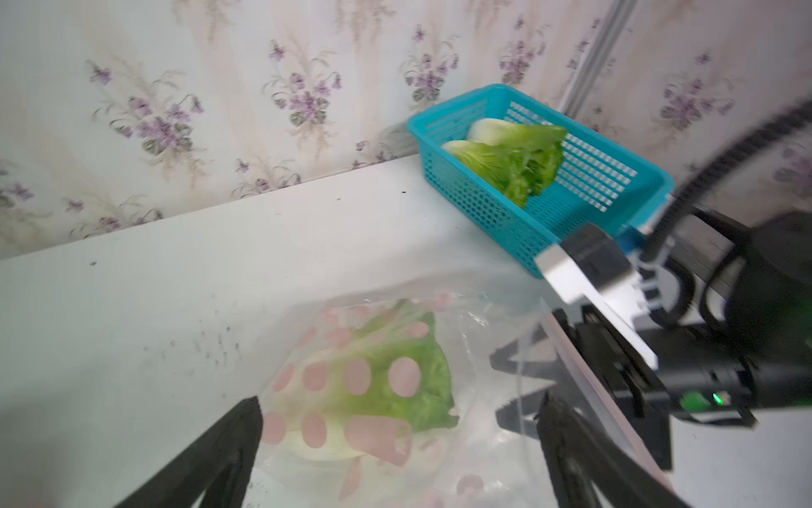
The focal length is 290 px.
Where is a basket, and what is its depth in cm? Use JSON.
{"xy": [607, 189], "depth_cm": 49.1}
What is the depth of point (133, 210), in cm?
45.2
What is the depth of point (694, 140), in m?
0.573
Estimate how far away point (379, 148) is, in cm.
59.7
